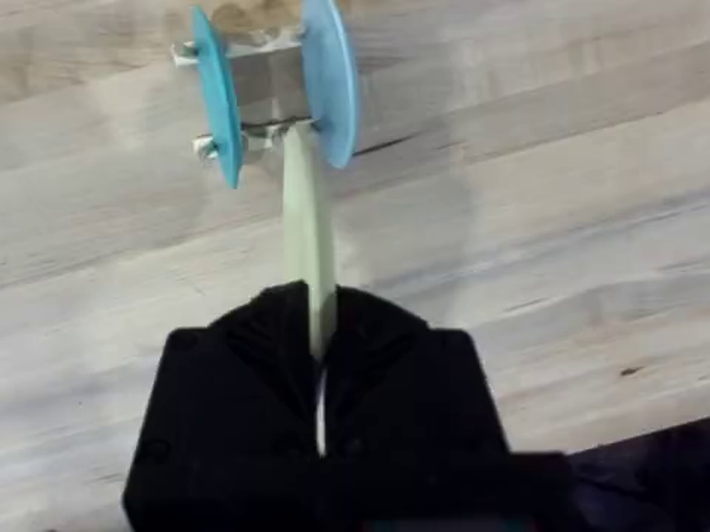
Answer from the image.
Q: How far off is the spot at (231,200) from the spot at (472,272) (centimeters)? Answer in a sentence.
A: The spot at (472,272) and the spot at (231,200) are 21.7 cm apart.
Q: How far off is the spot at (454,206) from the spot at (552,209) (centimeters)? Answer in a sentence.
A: The spot at (552,209) and the spot at (454,206) are 8.6 cm apart.
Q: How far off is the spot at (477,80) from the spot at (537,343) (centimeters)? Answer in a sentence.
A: The spot at (537,343) and the spot at (477,80) are 24.5 cm apart.
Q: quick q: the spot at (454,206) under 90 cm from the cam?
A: yes
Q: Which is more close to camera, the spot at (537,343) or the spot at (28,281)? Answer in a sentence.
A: Comparing how far the spot at (537,343) and the spot at (28,281) are from the camera, the nearer is the spot at (28,281).
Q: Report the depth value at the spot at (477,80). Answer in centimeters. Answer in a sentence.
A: Along the camera's viewing axis, the spot at (477,80) is 43.0 cm out.
